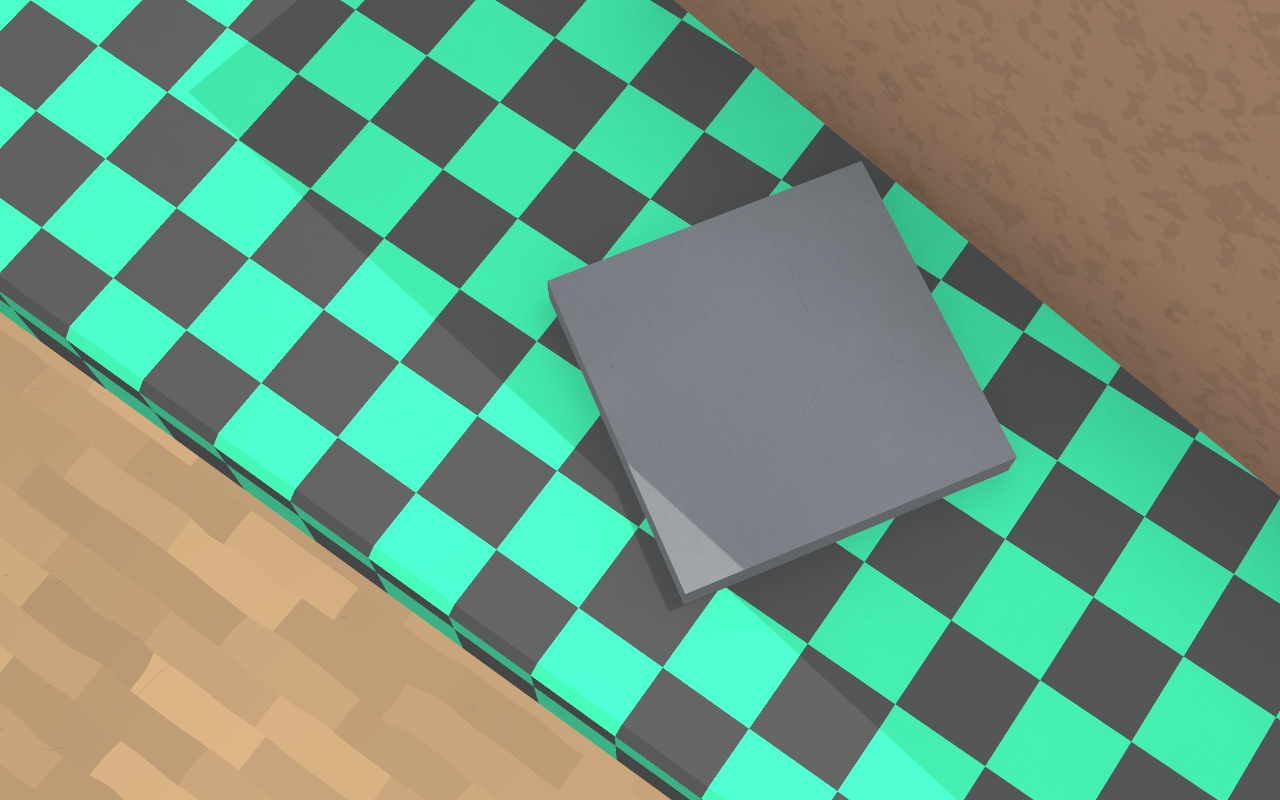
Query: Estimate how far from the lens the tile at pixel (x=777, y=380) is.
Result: It's about 30.0 centimeters away.
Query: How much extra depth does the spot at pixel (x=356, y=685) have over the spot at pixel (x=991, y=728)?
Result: 78.7 centimeters farther.
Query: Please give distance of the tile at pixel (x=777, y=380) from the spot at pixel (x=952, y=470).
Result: It's about 3.4 centimeters.
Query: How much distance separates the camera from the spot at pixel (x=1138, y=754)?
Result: The depth is 28.5 centimeters.
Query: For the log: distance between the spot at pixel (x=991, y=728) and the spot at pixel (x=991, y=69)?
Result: It comes to 10.8 centimeters.
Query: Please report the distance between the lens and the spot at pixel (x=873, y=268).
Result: The depth is 30.8 centimeters.
